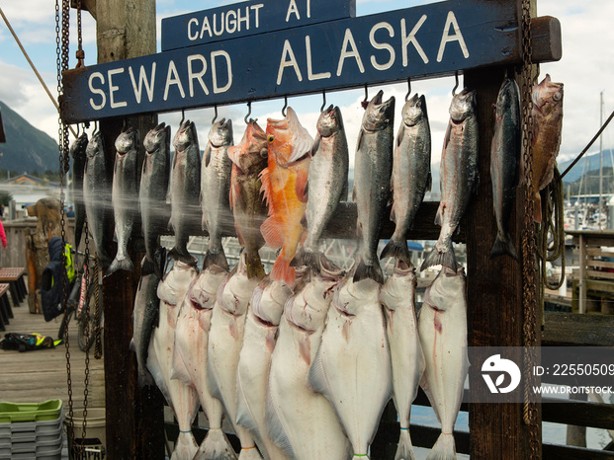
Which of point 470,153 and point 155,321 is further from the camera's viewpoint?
point 155,321

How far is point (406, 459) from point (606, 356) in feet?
5.65

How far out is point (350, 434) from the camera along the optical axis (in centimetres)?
228

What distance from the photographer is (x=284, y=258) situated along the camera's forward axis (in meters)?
2.48

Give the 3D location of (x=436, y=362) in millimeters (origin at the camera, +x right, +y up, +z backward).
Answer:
(527, -541, -2208)

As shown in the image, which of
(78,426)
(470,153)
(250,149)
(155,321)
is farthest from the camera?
(78,426)

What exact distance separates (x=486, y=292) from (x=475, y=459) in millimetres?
696

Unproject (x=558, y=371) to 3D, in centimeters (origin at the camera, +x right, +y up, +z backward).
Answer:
(157, -89, -341)

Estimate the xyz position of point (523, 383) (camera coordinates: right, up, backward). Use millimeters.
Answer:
(857, -609, -2151)

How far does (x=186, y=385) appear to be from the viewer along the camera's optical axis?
2902mm

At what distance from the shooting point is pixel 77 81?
10.5 feet

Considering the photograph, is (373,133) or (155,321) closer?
(373,133)

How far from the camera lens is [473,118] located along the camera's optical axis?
2.17 meters

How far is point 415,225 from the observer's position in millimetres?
2396

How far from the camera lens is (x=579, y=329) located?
378 cm

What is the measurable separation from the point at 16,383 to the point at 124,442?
4.21 m

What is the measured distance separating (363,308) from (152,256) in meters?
1.32

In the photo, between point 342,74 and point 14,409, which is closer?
point 342,74

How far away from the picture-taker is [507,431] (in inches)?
85.7

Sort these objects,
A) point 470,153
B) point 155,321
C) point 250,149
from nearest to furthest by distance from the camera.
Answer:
1. point 470,153
2. point 250,149
3. point 155,321

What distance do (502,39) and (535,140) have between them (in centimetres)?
45

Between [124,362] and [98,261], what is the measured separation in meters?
0.64

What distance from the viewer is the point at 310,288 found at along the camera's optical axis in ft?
7.75
